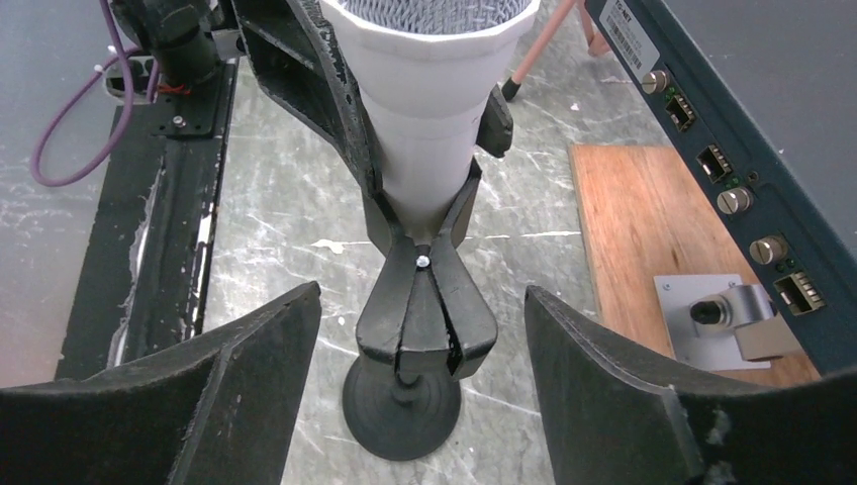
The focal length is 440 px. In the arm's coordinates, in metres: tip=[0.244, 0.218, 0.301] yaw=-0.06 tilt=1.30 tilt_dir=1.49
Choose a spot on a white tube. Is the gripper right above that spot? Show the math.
White tube: at (426, 76)
Where the gripper would land: (419, 295)
Offset right in the image ~ -0.002 m
Offset up in the image ~ 0.028 m
Image right, in the arm's axes = (cos(yaw), sin(yaw)) = (cos(-0.06), sin(-0.06)) = (0.998, -0.060)
Image up, in the arm's axes = (-sin(yaw), cos(yaw)) = (0.060, 0.998)
Move = offset right * image right + offset up * image up = -0.002 * (0.998, -0.060) + 0.028 * (0.060, 0.998) = (0.000, 0.028) m
New position = tip + move = (0.244, 0.218) + (0.000, 0.028) = (0.244, 0.246) m
Distance to move = sqrt(0.000**2 + 0.028**2) = 0.028 m
Lined up (within 0.02 m)? 0.028 >= 0.02, so no
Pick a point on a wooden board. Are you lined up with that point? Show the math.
Wooden board: at (656, 232)
Where the gripper would land: (419, 295)
Offset right in the image ~ 0.274 m
Offset up in the image ~ 0.168 m
Image right, in the arm's axes = (cos(yaw), sin(yaw)) = (cos(-0.06), sin(-0.06)) = (0.998, -0.060)
Image up, in the arm's axes = (-sin(yaw), cos(yaw)) = (0.060, 0.998)
Move = offset right * image right + offset up * image up = 0.274 * (0.998, -0.060) + 0.168 * (0.060, 0.998) = (0.284, 0.151) m
New position = tip + move = (0.244, 0.218) + (0.284, 0.151) = (0.528, 0.369) m
Distance to move = sqrt(0.284**2 + 0.151**2) = 0.322 m
Lined up (within 0.02 m)? 0.322 >= 0.02, so no
